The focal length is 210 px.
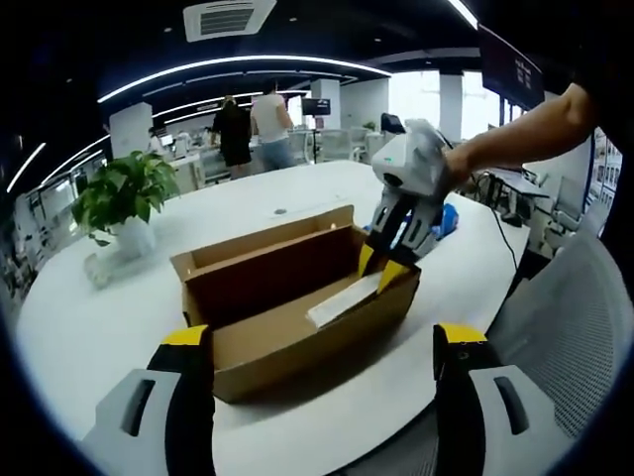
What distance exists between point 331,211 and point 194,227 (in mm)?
453

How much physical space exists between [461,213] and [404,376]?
0.59m

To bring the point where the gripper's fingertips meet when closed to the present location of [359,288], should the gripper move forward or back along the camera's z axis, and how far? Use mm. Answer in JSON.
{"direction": "forward", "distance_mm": 133}

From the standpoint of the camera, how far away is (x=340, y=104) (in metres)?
6.51

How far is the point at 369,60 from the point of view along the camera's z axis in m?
4.03

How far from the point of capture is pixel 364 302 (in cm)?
24.5

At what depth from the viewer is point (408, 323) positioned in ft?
0.91

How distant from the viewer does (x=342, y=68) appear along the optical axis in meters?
4.68

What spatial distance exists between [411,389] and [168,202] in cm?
116.9

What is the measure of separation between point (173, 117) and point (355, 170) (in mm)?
6621

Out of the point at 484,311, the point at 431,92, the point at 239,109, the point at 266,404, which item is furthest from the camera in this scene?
the point at 431,92

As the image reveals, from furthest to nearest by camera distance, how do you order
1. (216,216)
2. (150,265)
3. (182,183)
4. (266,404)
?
(182,183), (216,216), (150,265), (266,404)

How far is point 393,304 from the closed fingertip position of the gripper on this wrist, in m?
0.15

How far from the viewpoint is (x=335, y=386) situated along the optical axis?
20.5 centimetres

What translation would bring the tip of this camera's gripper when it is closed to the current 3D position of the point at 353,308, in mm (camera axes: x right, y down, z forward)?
(36, 36, 114)

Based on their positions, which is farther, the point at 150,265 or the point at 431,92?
the point at 431,92

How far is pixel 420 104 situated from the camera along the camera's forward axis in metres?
4.25

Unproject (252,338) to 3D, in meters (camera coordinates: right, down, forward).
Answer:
(-0.104, 0.147, 0.262)

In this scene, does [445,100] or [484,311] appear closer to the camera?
[484,311]

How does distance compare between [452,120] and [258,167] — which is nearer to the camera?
[258,167]

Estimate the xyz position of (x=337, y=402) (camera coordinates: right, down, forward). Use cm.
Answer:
(1.4, 19.2, 18.6)

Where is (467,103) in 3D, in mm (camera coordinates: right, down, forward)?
(3273, -3041, 3258)

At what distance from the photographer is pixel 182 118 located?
4.57 metres

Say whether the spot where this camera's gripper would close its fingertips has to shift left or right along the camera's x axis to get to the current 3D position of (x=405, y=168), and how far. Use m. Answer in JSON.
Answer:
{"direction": "right", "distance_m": 0.080}

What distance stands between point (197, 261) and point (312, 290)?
24.4 centimetres

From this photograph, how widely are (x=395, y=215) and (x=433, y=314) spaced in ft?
0.57

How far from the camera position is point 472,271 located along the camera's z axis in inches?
14.23
